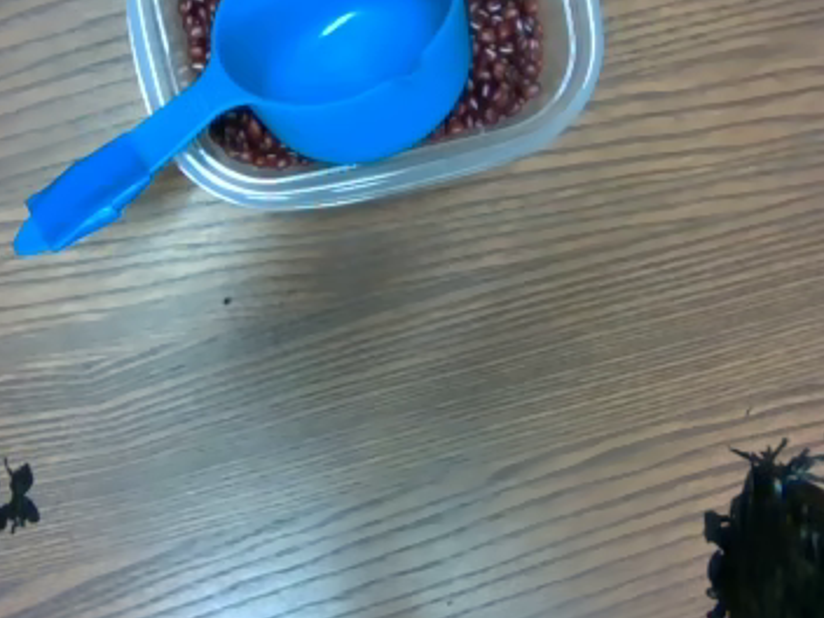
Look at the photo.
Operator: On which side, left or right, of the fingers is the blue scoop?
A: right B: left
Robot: B
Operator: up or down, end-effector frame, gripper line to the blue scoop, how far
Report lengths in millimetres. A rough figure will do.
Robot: up by 9mm
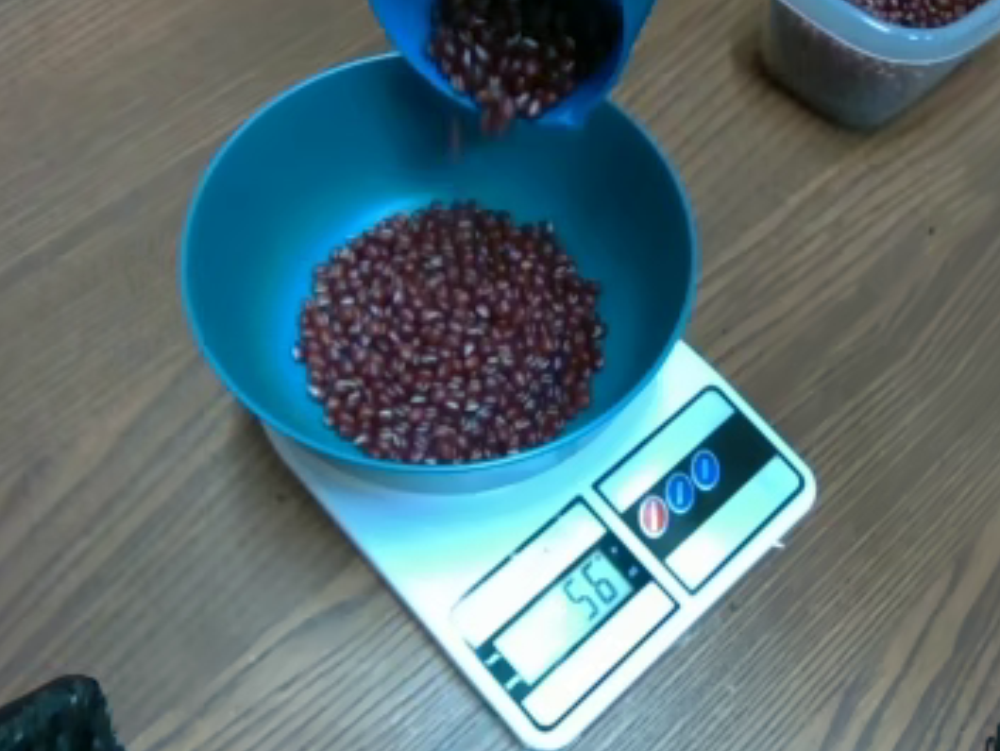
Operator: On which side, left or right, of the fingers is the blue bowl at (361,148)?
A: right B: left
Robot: B
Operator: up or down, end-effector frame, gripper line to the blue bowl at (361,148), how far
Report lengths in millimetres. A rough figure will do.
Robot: up by 5mm
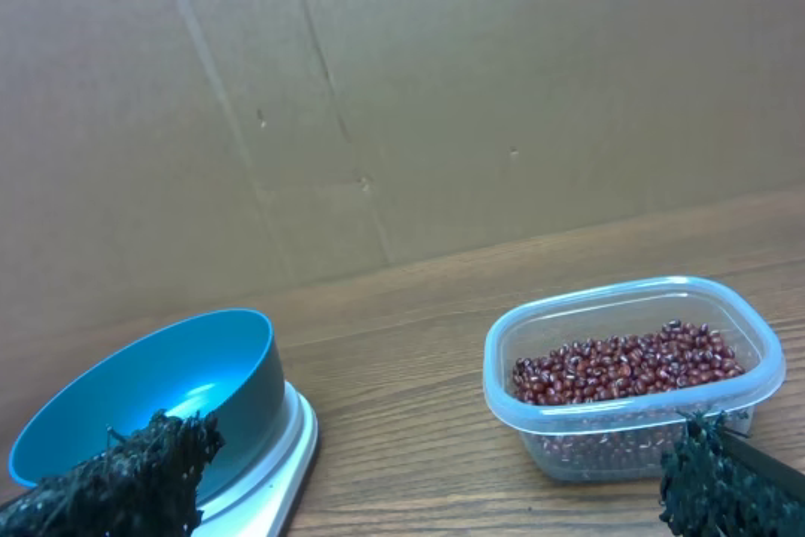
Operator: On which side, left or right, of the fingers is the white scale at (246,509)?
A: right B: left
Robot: B
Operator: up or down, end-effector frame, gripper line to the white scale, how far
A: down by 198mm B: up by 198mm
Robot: A
